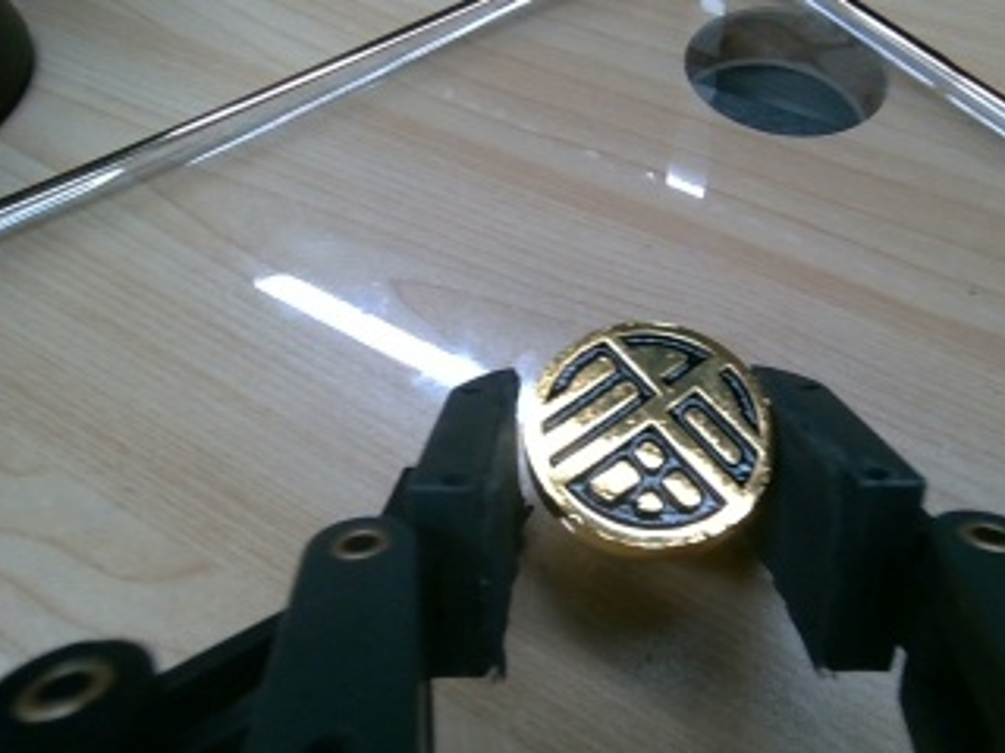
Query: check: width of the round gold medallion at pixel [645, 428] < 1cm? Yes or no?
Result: no
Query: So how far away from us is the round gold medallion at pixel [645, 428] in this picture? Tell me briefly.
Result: Estimated at 8.1cm.
